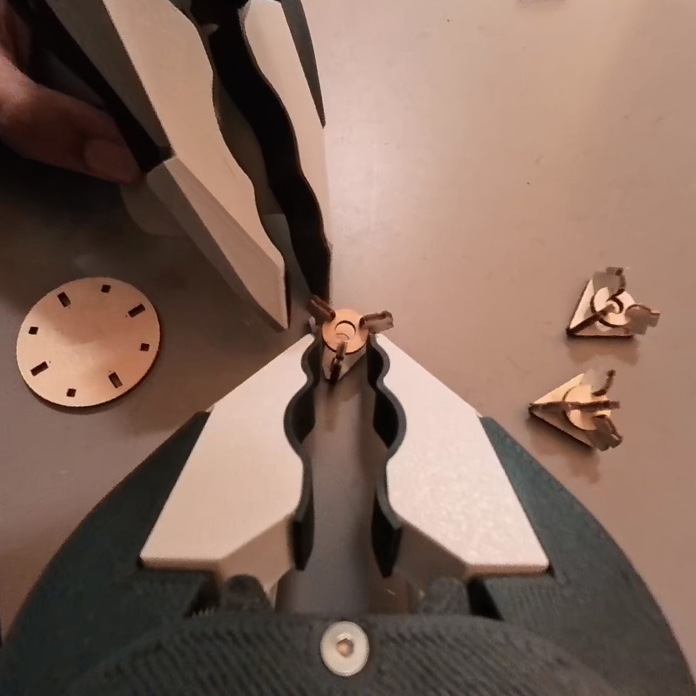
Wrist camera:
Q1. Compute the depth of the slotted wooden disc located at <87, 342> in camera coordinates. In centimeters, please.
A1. 15.6 cm.

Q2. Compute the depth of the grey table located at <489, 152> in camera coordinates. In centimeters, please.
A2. 20.1 cm.

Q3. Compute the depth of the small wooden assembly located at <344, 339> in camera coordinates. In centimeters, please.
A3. 15.0 cm.

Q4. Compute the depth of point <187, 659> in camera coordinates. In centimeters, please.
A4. 4.6 cm.

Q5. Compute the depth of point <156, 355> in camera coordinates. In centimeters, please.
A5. 15.7 cm.

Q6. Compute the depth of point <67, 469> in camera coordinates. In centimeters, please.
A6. 14.3 cm.

